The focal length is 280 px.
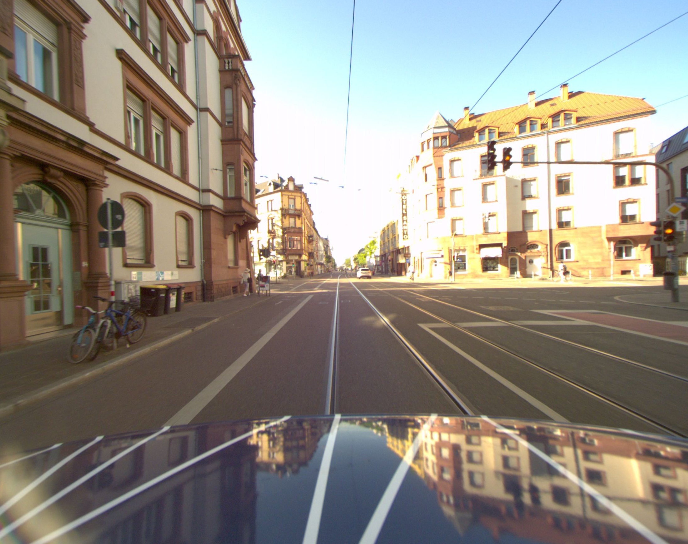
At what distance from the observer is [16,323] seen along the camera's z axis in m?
5.60

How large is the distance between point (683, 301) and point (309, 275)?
54836mm

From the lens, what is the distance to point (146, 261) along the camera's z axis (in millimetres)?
10121

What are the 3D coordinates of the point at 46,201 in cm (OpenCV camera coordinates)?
(-733, -172, 685)

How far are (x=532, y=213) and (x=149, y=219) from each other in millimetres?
35216

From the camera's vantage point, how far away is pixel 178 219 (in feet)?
40.9

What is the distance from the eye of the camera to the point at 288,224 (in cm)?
5263

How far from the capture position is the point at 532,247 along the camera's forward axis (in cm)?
3572

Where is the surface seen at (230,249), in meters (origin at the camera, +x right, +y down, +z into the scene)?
(-6.95, -1.34, 17.13)

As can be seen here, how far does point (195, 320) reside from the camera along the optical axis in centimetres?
948

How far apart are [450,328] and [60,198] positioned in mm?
10548

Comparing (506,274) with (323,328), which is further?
(506,274)

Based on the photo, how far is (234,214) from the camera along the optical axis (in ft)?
50.8

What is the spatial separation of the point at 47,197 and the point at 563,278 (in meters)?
32.4

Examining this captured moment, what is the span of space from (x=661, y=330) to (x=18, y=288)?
14653mm

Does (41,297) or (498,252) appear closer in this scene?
(41,297)

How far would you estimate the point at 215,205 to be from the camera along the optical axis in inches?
576

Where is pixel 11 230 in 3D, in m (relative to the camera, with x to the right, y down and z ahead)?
(-6.99, -0.86, 5.83)

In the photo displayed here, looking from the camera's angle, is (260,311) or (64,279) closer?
(64,279)

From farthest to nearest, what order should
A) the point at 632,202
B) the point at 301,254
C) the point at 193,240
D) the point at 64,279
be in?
the point at 301,254 → the point at 632,202 → the point at 193,240 → the point at 64,279

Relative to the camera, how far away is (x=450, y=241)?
34.6 meters

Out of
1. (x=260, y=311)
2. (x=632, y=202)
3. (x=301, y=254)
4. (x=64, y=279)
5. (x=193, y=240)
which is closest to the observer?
(x=64, y=279)

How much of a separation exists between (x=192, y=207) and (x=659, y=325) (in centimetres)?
1701
